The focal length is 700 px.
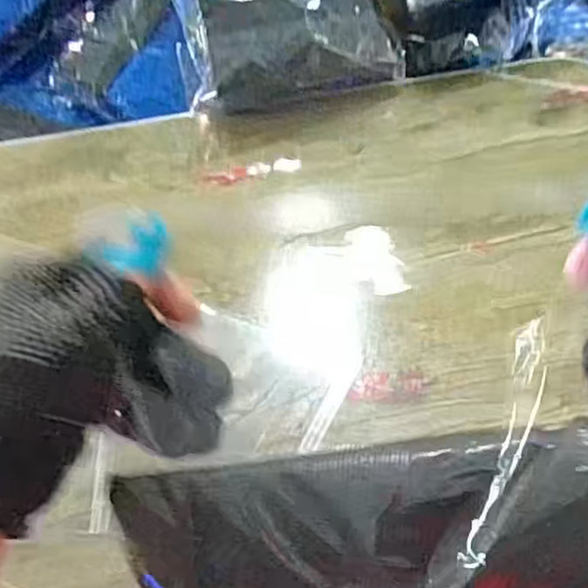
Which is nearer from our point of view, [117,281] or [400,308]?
[117,281]

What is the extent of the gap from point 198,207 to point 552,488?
0.522 meters

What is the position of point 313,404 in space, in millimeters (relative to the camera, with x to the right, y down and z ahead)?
(16, 86, 532)

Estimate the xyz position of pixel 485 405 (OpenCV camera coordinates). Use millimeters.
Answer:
(145, 84, 507)

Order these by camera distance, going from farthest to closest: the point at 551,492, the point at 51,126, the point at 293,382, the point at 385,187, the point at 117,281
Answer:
the point at 51,126, the point at 385,187, the point at 293,382, the point at 117,281, the point at 551,492

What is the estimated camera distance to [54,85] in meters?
0.837

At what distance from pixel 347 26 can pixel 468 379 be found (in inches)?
16.05

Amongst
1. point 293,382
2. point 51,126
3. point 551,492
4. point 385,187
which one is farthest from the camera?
point 51,126

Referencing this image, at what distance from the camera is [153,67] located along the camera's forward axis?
32.08 inches

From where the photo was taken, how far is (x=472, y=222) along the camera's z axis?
0.628 meters

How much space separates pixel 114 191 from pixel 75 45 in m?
0.220

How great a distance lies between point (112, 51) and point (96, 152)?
153 millimetres

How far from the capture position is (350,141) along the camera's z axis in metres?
0.725

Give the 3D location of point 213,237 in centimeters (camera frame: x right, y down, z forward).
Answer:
(-7.0, -4.9, 66.6)

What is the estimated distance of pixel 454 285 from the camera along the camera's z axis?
59.0 cm

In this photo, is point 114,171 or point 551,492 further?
point 114,171

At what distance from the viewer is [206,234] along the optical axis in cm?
66.7

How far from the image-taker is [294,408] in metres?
0.531

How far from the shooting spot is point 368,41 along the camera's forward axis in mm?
755

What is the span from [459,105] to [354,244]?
221 mm

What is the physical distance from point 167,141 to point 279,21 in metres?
0.159

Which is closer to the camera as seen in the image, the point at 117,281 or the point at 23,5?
the point at 117,281

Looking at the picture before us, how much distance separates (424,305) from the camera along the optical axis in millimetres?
582
